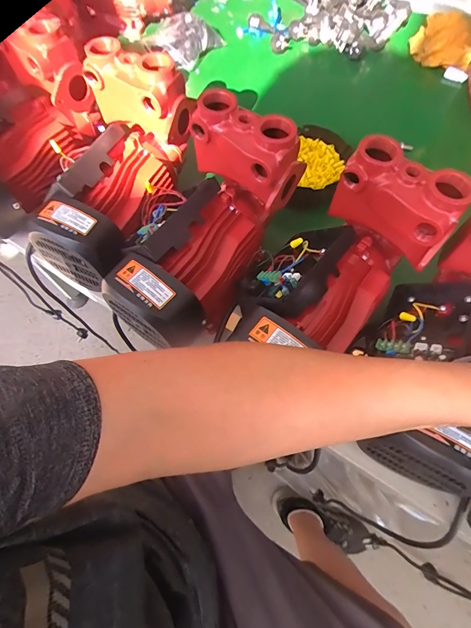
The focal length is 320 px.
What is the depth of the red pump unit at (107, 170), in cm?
40.7
